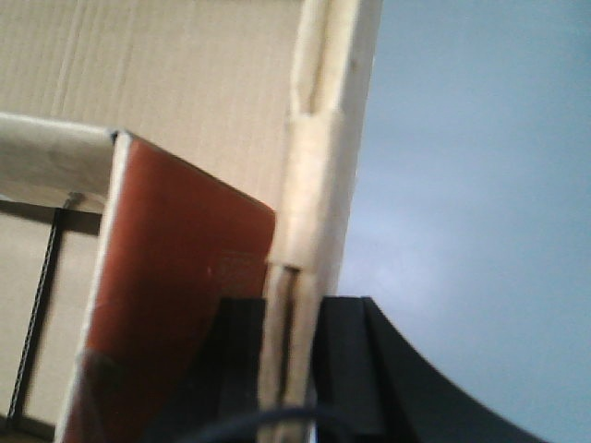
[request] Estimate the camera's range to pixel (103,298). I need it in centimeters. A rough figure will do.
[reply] 11 cm
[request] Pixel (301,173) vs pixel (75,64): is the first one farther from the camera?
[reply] Nope
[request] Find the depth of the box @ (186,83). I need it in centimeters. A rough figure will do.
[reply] 29 cm
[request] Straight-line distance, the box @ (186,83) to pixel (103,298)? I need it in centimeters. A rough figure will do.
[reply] 20 cm
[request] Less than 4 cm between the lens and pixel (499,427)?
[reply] Nope
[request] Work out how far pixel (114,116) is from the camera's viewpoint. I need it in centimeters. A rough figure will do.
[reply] 29 cm
